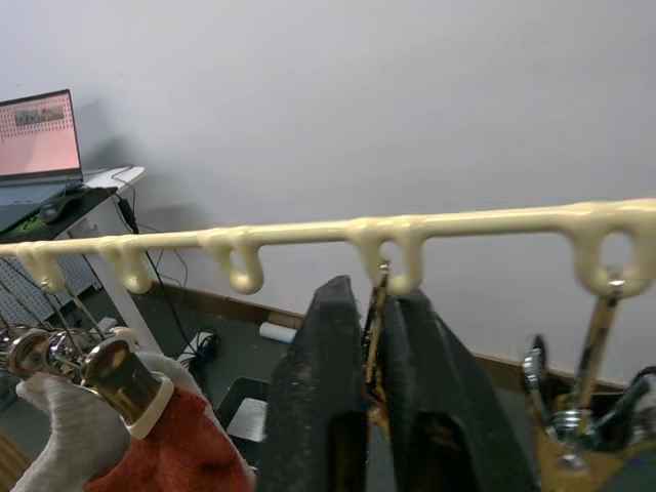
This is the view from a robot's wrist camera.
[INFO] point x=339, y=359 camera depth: 6.8 centimeters
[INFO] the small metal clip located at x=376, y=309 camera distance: 8.7 centimeters
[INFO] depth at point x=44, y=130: 106.6 centimeters
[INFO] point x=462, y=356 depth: 7.2 centimeters
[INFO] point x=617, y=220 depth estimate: 7.6 centimeters
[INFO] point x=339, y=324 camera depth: 7.7 centimeters
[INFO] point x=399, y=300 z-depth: 8.4 centimeters
